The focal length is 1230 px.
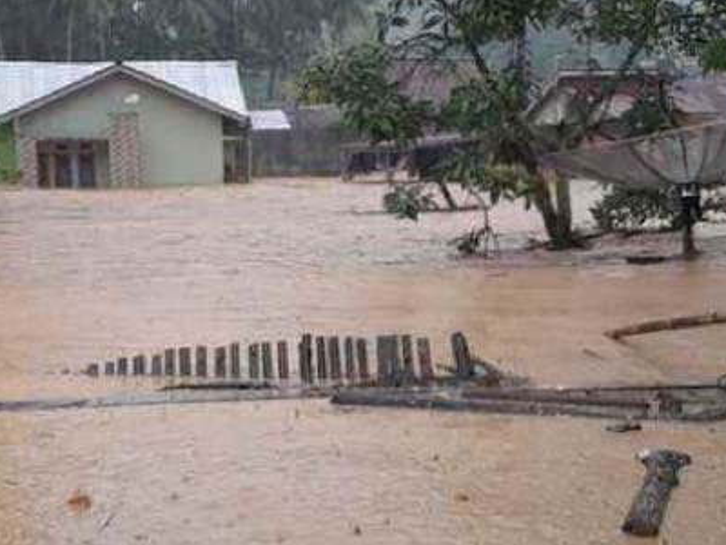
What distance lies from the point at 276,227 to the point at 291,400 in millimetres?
14953

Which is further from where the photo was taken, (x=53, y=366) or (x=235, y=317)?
(x=235, y=317)

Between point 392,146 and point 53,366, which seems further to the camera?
point 392,146

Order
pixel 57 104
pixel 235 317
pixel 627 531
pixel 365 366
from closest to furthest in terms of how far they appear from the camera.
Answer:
1. pixel 627 531
2. pixel 365 366
3. pixel 235 317
4. pixel 57 104

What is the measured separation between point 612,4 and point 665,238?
4549mm

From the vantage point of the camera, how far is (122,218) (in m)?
24.7

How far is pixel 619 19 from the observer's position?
597 inches

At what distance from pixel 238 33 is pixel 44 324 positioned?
54570 mm

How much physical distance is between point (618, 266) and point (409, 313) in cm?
442

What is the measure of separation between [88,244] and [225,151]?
23.1 metres

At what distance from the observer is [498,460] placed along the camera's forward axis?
6.06 meters

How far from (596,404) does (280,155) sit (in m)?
40.0

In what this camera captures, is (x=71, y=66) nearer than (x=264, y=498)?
No

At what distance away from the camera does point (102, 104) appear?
38.9 meters

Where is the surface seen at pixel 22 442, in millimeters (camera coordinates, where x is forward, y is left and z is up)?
(6701, 1857, -926)

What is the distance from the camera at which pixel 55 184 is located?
39049mm

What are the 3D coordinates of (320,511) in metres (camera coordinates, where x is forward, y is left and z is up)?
(5.39, 0.19, -1.04)

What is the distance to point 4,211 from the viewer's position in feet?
89.3

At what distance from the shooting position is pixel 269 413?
23.7 ft

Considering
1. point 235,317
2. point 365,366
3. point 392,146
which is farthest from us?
point 392,146

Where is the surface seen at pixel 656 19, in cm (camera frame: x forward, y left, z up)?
(1507, -360, 311)

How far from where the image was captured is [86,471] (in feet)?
20.1

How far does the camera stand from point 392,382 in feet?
25.1
